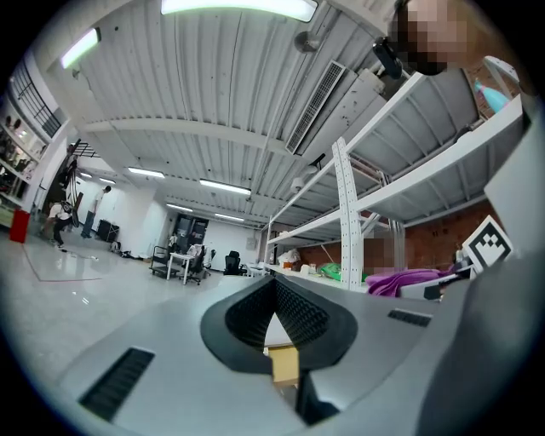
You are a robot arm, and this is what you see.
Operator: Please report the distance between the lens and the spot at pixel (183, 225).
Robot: Approx. 16.7 feet
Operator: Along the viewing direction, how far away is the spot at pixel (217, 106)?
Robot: Approx. 4.7 feet
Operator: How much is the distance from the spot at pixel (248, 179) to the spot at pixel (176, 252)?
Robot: Approx. 9.9 feet
